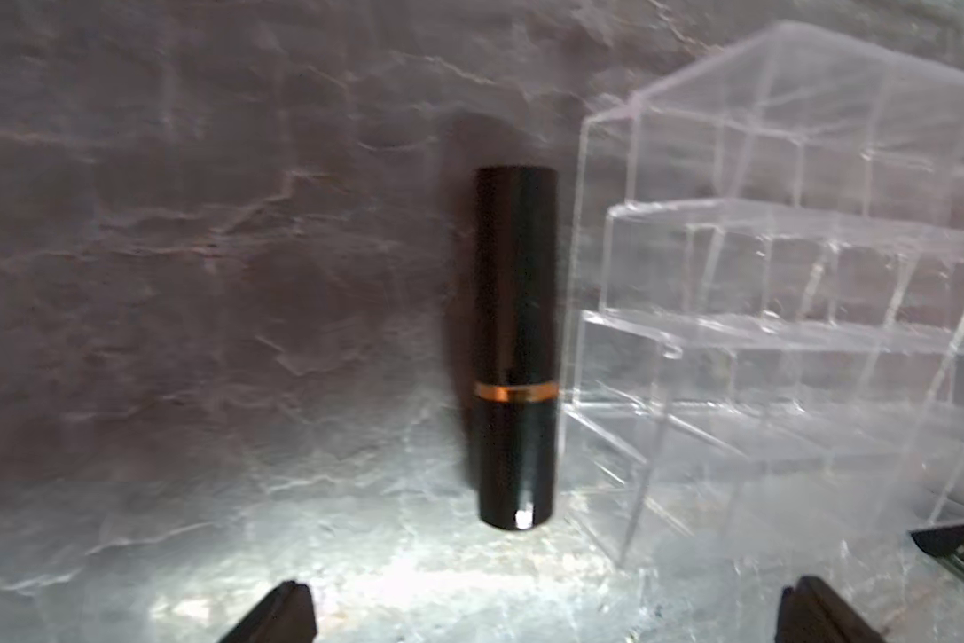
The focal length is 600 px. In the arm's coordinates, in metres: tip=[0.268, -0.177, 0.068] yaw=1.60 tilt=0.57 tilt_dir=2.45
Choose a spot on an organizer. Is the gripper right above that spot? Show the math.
Organizer: pixel (751, 376)
Going straight down, the gripper lands at: (455, 475)
Gap right in the picture ~ 0.091 m
Gap up in the picture ~ 0.015 m
Picture right, in the arm's axes = (cos(yaw), sin(yaw)) = (cos(1.60), sin(1.60)) = (-0.029, 1.000)
Picture up, in the arm's axes = (-sin(yaw), cos(yaw)) = (-1.000, -0.029)
Move = gap right * picture right + gap up * picture up = 0.091 * (-0.029, 1.000) + 0.015 * (-1.000, -0.029) = (-0.018, 0.091) m
New position = tip + move = (0.268, -0.177) + (-0.018, 0.091) = (0.250, -0.086) m
Length of the move = sqrt((-0.018)**2 + 0.091**2) = 0.093 m
Lined up (within 0.02 m)? 0.093 >= 0.02, so no
